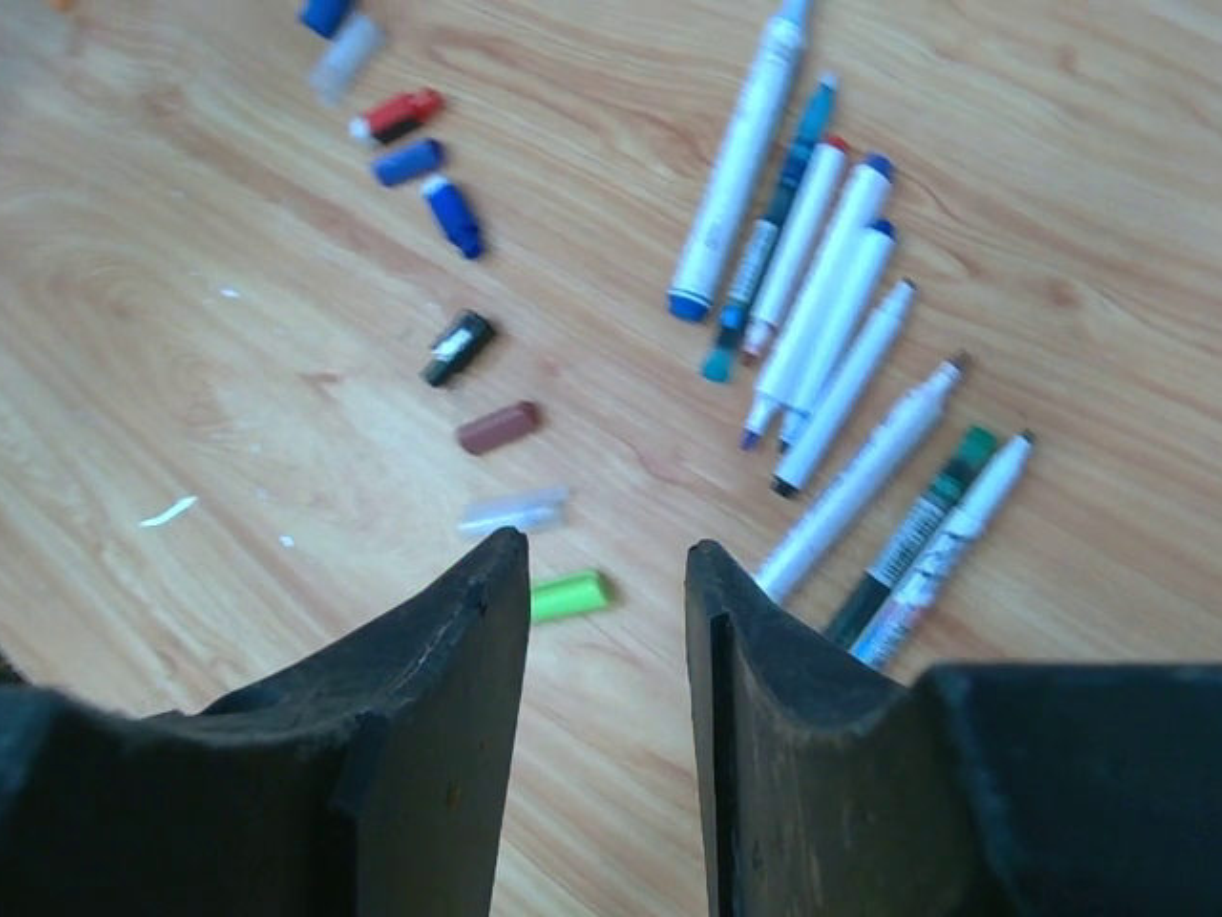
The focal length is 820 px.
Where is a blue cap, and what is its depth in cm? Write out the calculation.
Location: (405, 163)
Edges: (376, 174), (442, 150)
Span in the image = √((442 - 376)² + (174 - 150)²) = 70 px
Real span ≈ 3.2 cm
Depth = focal length · real span / span in the image = 820 · 3.2 / 70 = 37.5 cm
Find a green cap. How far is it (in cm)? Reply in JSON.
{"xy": [569, 597], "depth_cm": 29.7}
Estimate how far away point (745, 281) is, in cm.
29.3
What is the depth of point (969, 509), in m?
0.258
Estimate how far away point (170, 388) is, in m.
0.390
